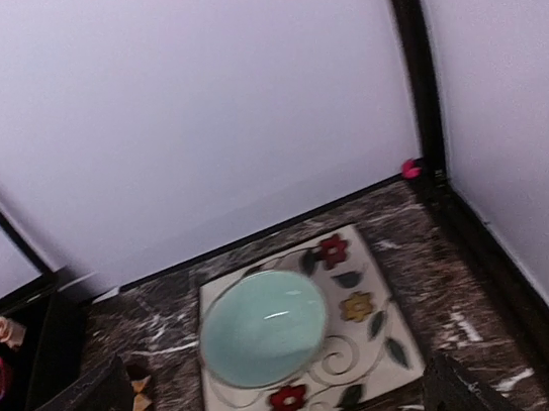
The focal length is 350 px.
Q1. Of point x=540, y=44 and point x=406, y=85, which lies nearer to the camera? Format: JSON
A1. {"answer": "point x=540, y=44"}

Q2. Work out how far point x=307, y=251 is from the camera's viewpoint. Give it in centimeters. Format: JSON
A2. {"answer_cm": 40.1}

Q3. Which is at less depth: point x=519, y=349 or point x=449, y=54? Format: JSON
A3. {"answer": "point x=519, y=349"}

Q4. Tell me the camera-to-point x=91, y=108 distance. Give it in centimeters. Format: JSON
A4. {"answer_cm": 35.4}

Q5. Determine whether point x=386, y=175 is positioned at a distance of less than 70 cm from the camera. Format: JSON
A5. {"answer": true}

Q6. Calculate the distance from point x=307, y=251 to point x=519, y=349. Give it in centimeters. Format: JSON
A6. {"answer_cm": 25.3}

